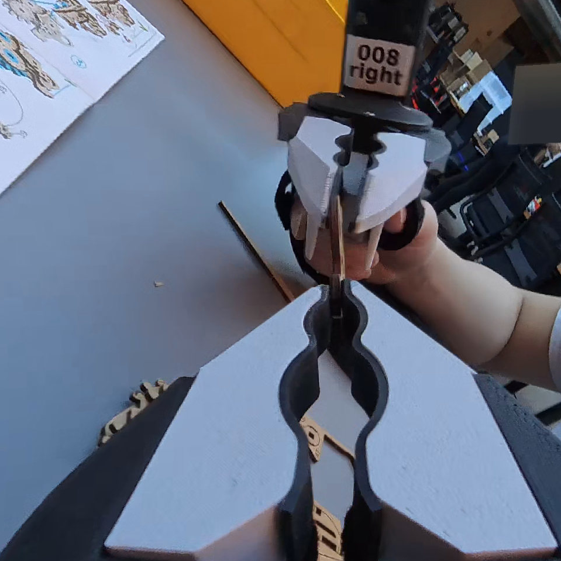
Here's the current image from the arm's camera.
The scene depth at point (54,119) is 244mm.
From the lens, point (532,258) is about 2327mm away.
Of point (552,321) and point (382,322), the more distant from the viewpoint is point (552,321).
